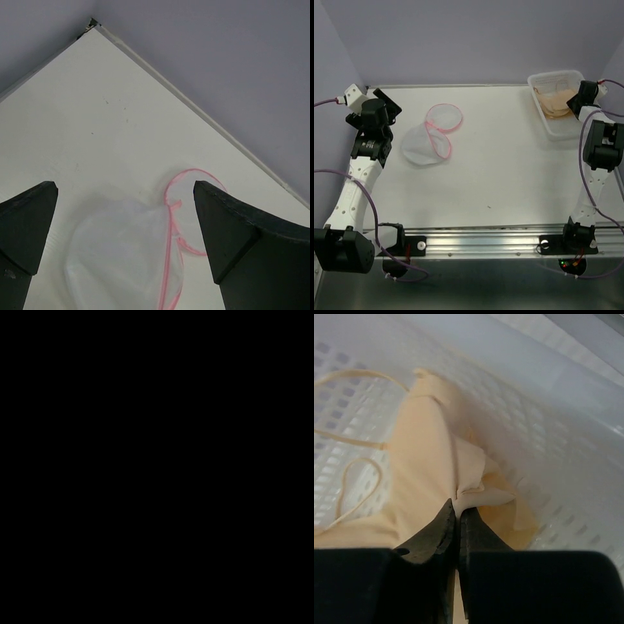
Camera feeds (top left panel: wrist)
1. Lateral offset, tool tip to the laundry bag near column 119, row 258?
0.014 m left
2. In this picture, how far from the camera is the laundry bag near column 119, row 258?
0.331 m
